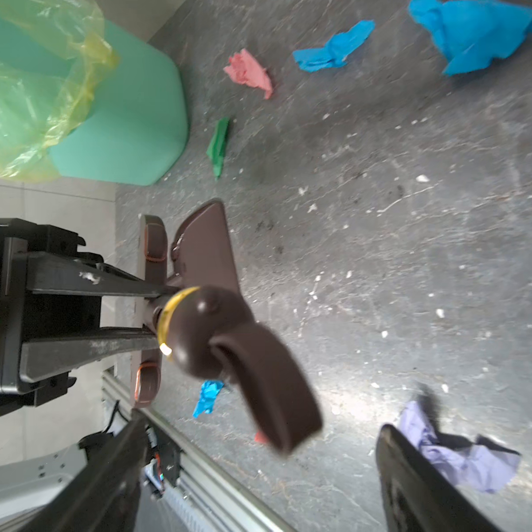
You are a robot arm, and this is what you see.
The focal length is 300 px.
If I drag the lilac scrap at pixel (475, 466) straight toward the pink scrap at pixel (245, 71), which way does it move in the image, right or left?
Left.
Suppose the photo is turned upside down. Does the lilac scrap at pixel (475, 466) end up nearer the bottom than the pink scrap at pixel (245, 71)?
No.
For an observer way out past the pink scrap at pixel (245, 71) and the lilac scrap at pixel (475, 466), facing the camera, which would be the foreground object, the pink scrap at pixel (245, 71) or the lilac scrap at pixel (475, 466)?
The pink scrap.
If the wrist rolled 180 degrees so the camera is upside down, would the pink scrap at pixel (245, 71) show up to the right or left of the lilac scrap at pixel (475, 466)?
Right.
